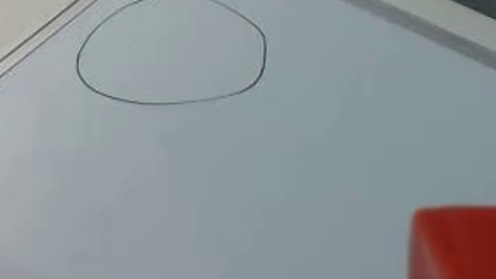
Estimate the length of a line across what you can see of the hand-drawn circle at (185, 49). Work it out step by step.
Real span ≈ 13.2 cm
Opposite edges: (81, 49), (265, 49)
Apparent span = 265 - 81 = 184 px
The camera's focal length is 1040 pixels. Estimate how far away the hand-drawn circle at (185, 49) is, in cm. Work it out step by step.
Depth = focal length · real span / apparent span = 1040 · 13.2 / 184 = 74.6 cm
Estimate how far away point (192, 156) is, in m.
0.67
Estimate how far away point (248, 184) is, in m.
0.66
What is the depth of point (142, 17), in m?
0.77
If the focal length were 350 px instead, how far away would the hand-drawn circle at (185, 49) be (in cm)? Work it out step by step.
Depth = focal length · real span / apparent span = 350 · 13.2 / 184 = 25.1 cm
